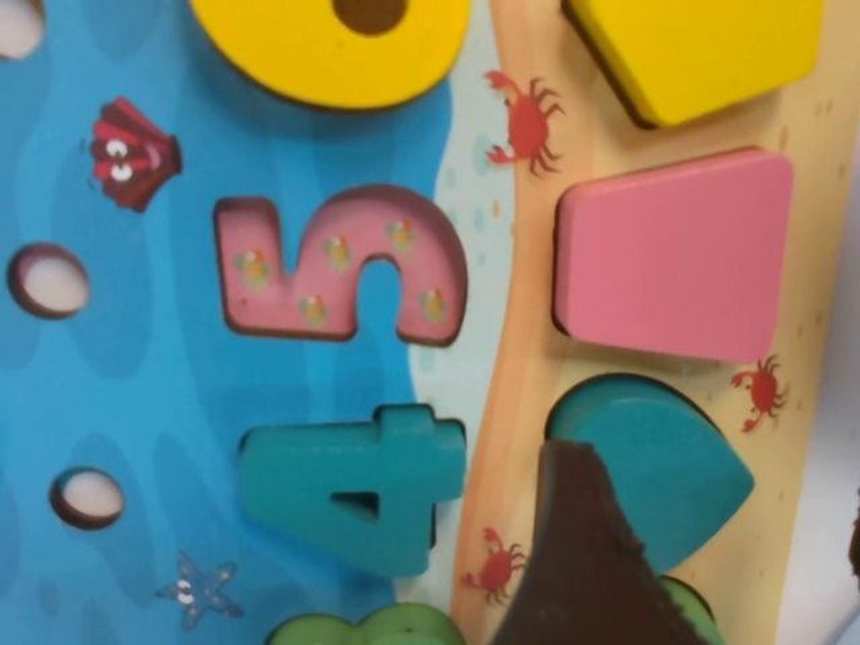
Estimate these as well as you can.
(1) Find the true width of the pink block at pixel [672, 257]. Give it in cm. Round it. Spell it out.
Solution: four centimetres
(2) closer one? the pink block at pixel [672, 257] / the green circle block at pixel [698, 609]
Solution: the pink block
